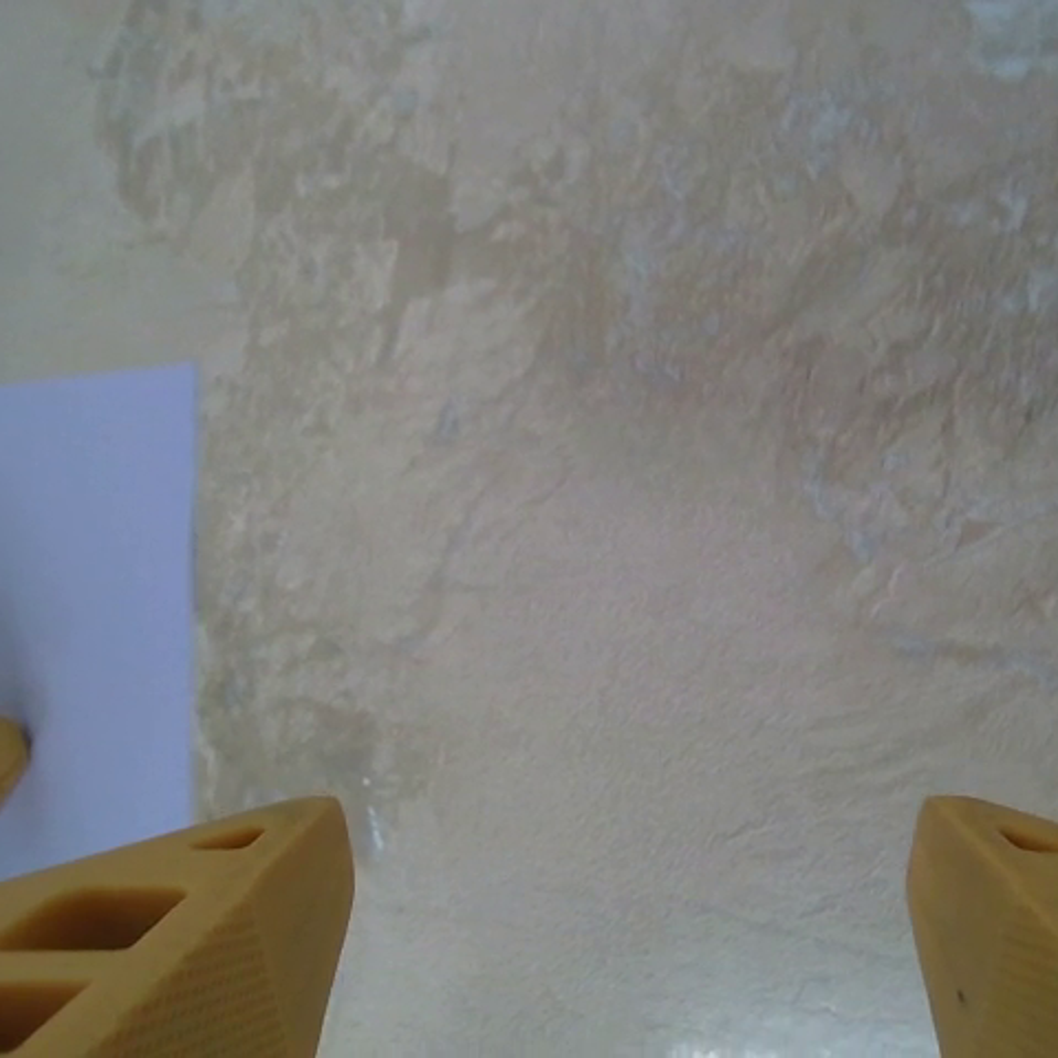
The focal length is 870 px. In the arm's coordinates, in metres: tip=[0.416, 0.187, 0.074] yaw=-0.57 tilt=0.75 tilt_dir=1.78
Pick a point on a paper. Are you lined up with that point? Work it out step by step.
Paper: pixel (69, 472)
Where the gripper would land if lowered straight down: (833, 741)
Error right in the picture ~ -0.269 m
Error up in the picture ~ 0.060 m
Picture right, in the arm's axes = (cos(yaw), sin(yaw)) = (cos(-0.57), sin(-0.57)) = (0.842, -0.540)
Picture up, in the arm's axes = (-sin(yaw), cos(yaw)) = (0.540, 0.842)
Move = error right * picture right + error up * picture up = -0.269 * (0.842, -0.540) + 0.060 * (0.540, 0.842) = (-0.194, 0.196) m
New position = tip + move = (0.416, 0.187) + (-0.194, 0.196) = (0.222, 0.383) m
Distance to move = sqrt((-0.194)**2 + 0.196**2) = 0.276 m
Lined up (within 0.02 m)? 0.276 >= 0.02, so no
